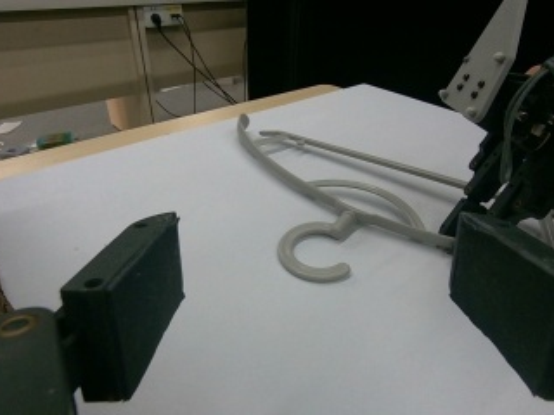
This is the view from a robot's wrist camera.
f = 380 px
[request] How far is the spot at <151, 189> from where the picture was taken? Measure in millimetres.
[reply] The spot at <151, 189> appears at a camera distance of 377 millimetres.
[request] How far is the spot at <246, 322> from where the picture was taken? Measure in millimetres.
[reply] The spot at <246, 322> appears at a camera distance of 244 millimetres.
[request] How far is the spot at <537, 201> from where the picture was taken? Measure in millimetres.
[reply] The spot at <537, 201> appears at a camera distance of 241 millimetres.
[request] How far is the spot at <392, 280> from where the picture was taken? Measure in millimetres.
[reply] The spot at <392, 280> appears at a camera distance of 278 millimetres.
